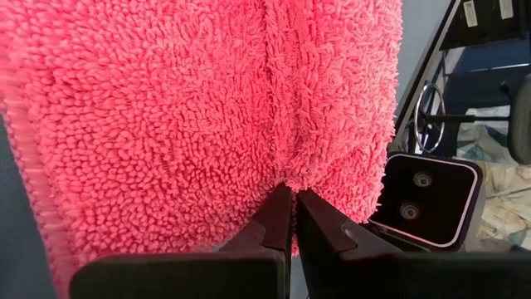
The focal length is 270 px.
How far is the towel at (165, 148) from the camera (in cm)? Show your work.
True size ≈ 12.1 cm
Opposite edges: (12, 148), (385, 148)
Apparent size = 385 − 12 = 373 px
Depth = focal length × true size / apparent size = 270 × 12.1 / 373 = 8.8 cm
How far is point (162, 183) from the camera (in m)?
0.081
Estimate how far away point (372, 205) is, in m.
0.118
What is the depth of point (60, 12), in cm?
6.3
